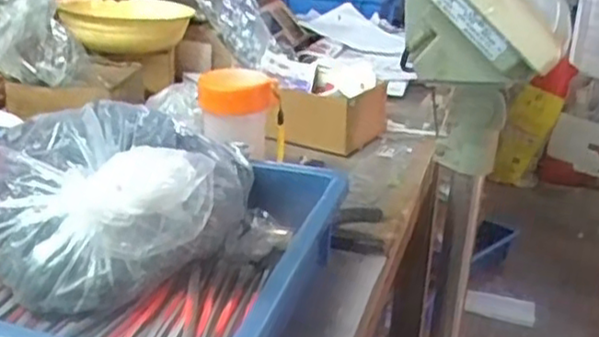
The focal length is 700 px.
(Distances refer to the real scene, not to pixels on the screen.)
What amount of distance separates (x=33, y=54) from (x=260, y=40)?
354 mm

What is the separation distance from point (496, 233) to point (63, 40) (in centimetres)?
139.7

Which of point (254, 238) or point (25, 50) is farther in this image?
point (25, 50)

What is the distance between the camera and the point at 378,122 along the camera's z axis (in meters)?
0.936

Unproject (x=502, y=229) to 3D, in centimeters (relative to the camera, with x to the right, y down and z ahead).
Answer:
(56.1, 16.9, 193.9)

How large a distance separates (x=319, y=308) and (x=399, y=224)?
18.7 cm

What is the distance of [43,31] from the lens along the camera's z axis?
87.5 cm

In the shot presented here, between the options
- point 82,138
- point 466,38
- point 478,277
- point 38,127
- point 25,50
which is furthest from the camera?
point 478,277

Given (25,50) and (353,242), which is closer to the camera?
(353,242)

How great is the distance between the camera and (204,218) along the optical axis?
17.93 inches

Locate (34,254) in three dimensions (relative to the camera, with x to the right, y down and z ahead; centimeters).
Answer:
(-16.4, 5.3, 43.0)

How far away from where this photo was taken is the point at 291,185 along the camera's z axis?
0.622 m

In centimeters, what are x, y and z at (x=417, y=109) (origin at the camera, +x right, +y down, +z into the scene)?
(16.7, -8.4, 99.7)

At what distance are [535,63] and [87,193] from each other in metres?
0.397

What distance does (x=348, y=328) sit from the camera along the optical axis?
20.63 inches

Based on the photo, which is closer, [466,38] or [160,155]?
[160,155]

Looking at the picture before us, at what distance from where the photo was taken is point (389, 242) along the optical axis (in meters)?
0.660

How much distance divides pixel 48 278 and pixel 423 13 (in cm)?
41.2

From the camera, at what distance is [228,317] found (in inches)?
17.16

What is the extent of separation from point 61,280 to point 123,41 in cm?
63.9

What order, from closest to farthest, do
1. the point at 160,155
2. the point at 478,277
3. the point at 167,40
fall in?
1. the point at 160,155
2. the point at 167,40
3. the point at 478,277

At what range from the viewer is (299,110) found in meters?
0.827

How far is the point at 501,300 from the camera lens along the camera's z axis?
1.706m
